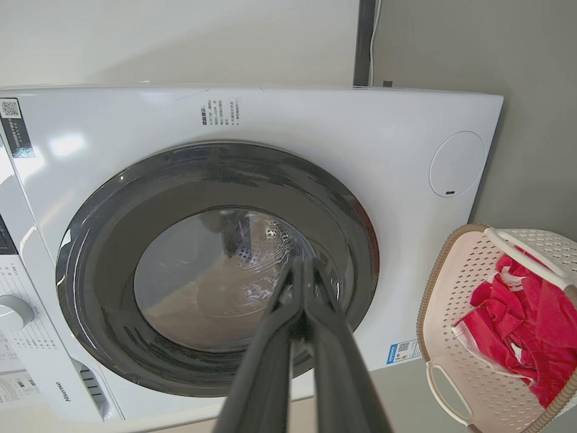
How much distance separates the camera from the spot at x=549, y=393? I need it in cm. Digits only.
36.2
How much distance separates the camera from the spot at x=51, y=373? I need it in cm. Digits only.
44.9
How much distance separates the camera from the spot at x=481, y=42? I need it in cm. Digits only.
47.9
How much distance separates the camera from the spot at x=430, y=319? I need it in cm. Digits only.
49.8
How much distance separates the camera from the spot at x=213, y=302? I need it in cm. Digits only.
50.5
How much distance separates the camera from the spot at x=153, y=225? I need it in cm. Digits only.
37.6
